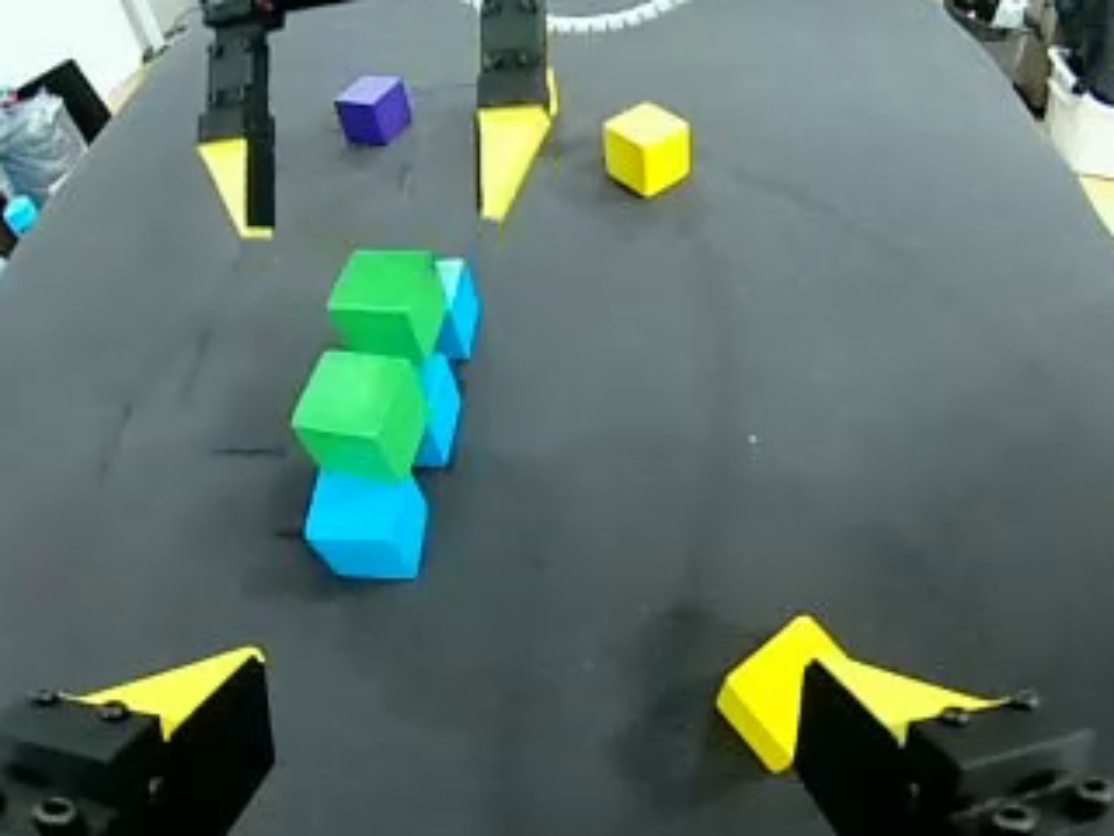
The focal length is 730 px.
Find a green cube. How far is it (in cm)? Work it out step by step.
Position in the image: (363, 412)
Edge pixels: (298, 407), (422, 422)
Size in pixels = √((422 - 298)² + (422 - 407)²) = 125 px
Real size ≈ 3.9 cm
Distance from the camera = focal length · real size / size in pixels = 730 · 3.9 / 125 = 22.8 cm
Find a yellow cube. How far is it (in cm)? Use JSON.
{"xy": [649, 144], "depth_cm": 32.1}
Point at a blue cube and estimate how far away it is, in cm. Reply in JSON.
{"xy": [370, 520], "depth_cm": 22.3}
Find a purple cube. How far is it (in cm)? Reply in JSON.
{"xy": [377, 109], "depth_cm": 38.7}
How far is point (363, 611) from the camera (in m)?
0.24
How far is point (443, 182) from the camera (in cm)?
37.5
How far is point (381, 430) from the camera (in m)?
0.21
